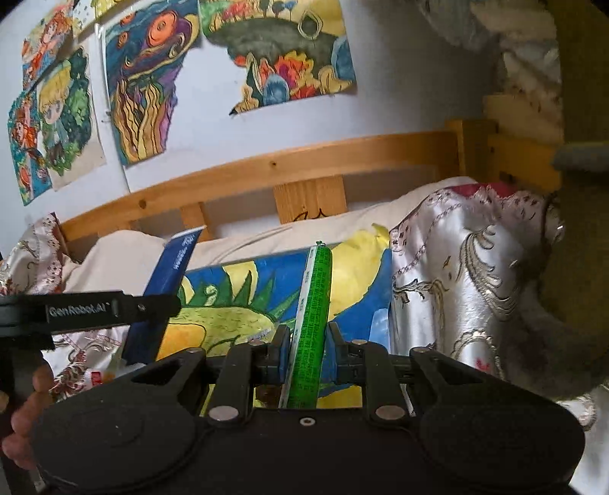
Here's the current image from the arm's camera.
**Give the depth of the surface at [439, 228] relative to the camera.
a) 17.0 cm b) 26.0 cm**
b)

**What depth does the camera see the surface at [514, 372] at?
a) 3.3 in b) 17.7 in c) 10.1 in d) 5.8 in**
d)

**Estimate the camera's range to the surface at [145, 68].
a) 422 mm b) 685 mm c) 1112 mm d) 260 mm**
a)

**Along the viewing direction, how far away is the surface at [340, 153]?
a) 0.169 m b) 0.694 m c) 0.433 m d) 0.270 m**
c)

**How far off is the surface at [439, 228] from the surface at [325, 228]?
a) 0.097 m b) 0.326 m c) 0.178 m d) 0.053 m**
c)

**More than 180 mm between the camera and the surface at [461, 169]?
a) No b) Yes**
b)

